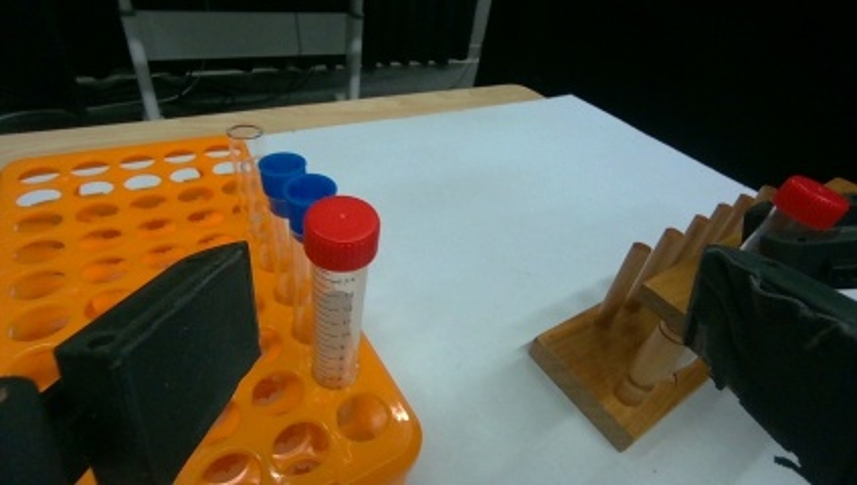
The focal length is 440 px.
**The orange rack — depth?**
around 8.8 inches

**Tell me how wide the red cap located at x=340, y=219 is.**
around 0.8 inches

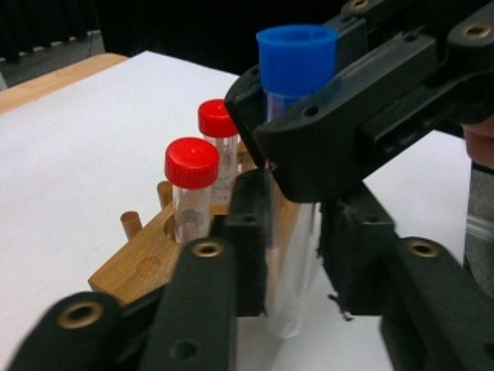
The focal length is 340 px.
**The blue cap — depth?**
around 2.4 inches

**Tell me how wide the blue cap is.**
around 0.6 inches

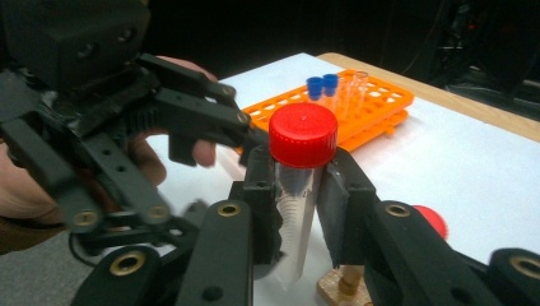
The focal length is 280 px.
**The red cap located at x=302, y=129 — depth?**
around 2.7 inches

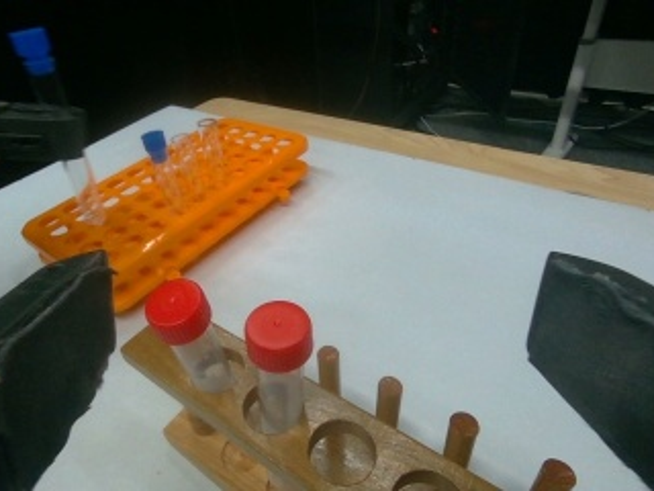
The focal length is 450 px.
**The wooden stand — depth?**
around 6.2 inches

